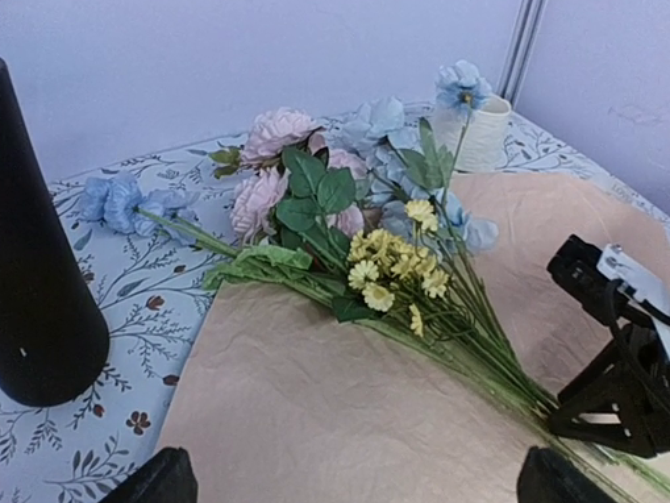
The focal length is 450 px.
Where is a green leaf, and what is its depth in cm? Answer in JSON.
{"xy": [337, 187], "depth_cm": 36.3}
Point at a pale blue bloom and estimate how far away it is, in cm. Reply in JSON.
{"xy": [460, 82], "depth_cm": 42.8}
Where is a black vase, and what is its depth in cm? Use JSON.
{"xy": [12, 286], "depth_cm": 18.5}
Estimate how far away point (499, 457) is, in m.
0.27
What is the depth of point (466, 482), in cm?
25.6
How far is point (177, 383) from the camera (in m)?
0.27
